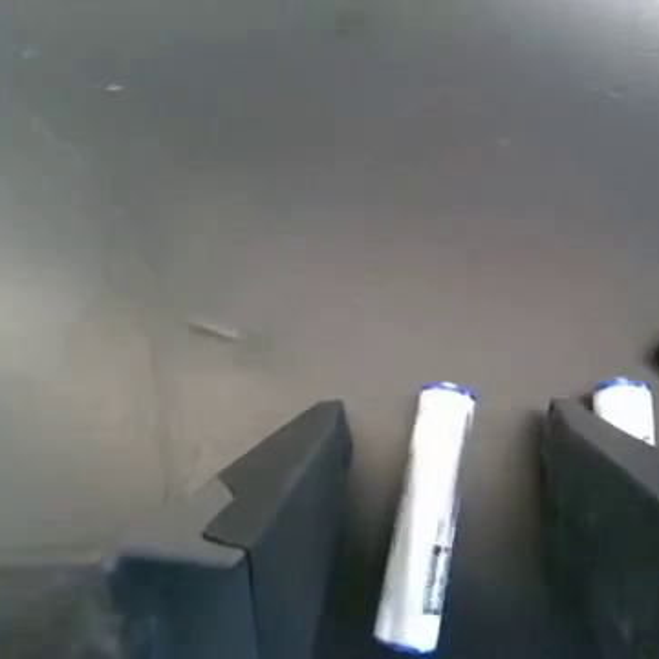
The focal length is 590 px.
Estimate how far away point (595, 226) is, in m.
0.135
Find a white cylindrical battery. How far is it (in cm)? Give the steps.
Pixel: (427, 517)
Endpoints: (397, 512), (455, 521)
Size in the image = sqrt((455 - 397)**2 + (521 - 512)**2) = 59 px
Real size ~ 1.0 cm
Depth = focal length * real size / size in the image = 590 * 1.0 / 59 = 10.0 cm
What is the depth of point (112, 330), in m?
0.123
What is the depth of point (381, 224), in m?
0.133
